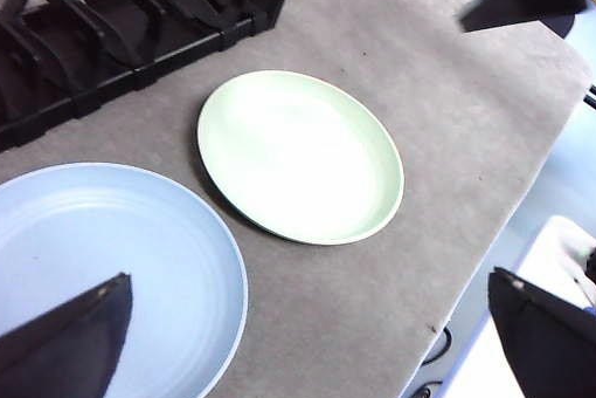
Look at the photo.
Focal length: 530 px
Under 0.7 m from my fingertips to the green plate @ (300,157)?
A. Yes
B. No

A

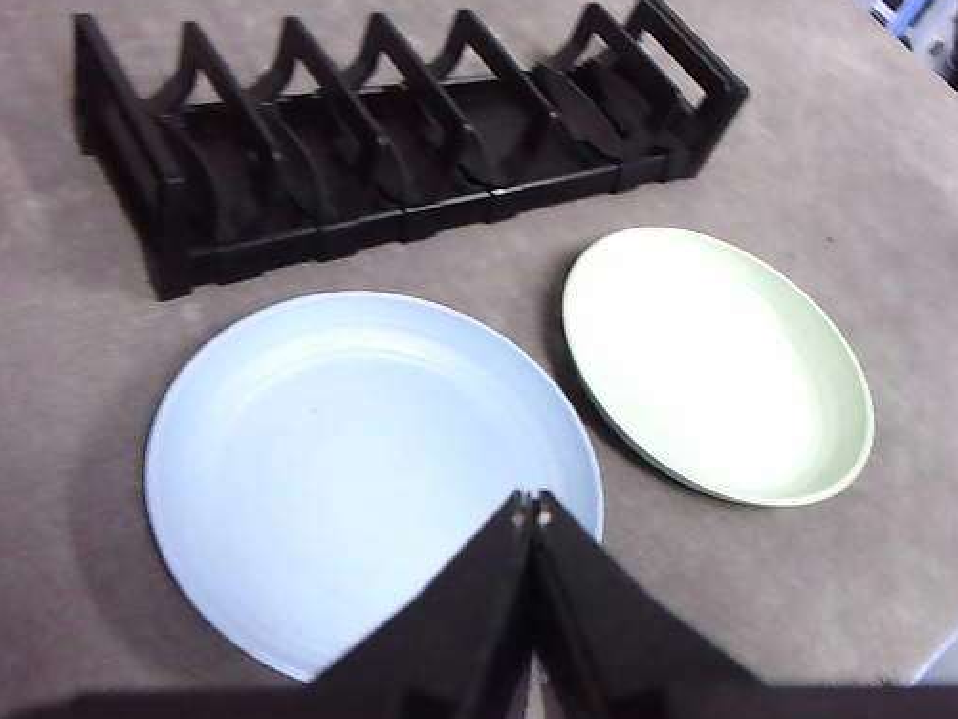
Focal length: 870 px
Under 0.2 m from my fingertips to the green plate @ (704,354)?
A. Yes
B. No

B

